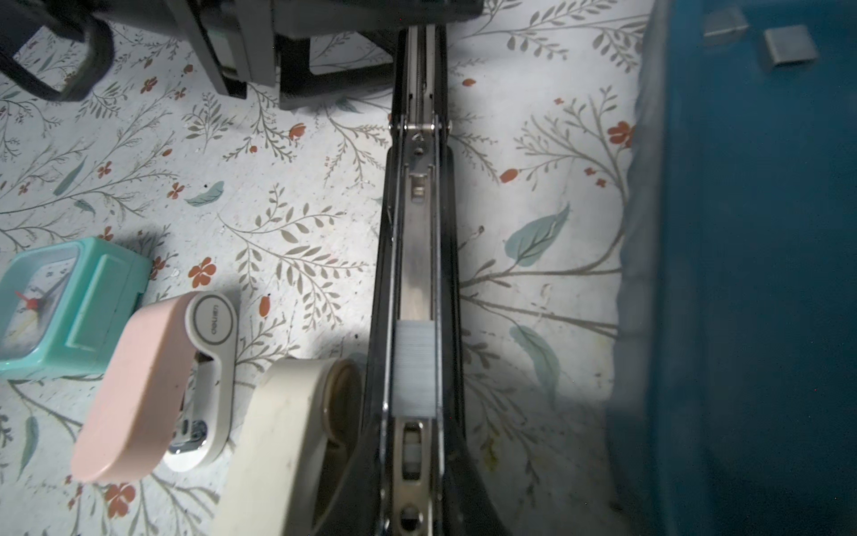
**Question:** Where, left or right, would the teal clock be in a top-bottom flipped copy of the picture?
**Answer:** left

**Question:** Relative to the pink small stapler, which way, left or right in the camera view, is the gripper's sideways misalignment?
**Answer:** right

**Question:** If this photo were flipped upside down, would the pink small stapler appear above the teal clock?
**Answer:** yes

